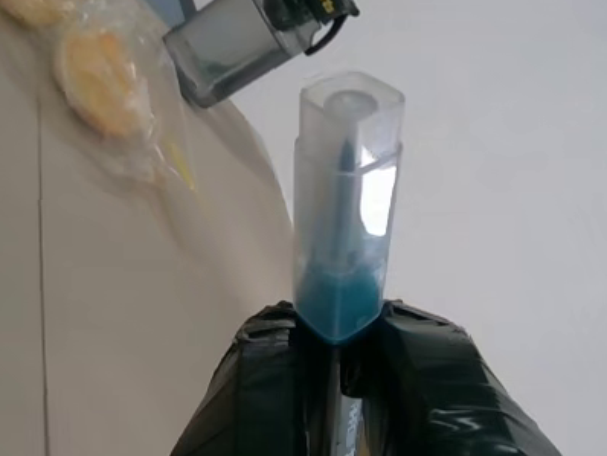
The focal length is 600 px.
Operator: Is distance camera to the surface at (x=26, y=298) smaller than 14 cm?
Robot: no
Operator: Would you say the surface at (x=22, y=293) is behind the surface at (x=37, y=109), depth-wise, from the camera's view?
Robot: no
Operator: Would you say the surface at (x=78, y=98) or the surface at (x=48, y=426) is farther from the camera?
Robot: I think the surface at (x=78, y=98).
